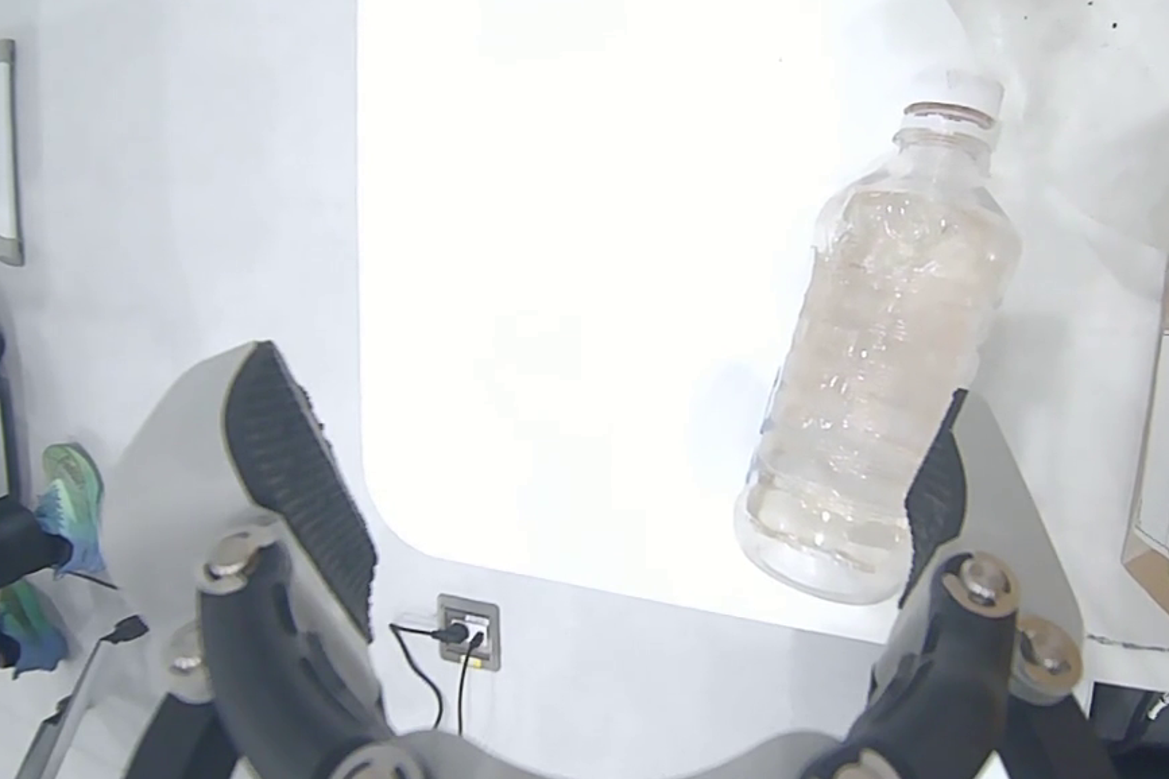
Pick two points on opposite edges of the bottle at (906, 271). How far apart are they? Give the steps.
Physical span ≈ 17.8 cm
Opposite edges: (798, 586), (975, 75)
Span in the image = √((975 - 798)² + (586 - 75)²) = 541 px
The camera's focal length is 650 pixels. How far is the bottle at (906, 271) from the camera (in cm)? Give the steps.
Distance = focal length × physical span / span in the image = 650 × 17.8 / 541 = 21.4 cm
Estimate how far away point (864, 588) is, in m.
0.216
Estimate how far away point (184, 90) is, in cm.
113.4
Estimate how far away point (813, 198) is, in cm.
26.2
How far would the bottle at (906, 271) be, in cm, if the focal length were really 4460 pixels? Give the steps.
Distance = focal length × physical span / span in the image = 4460 × 17.8 / 541 = 146.7 cm
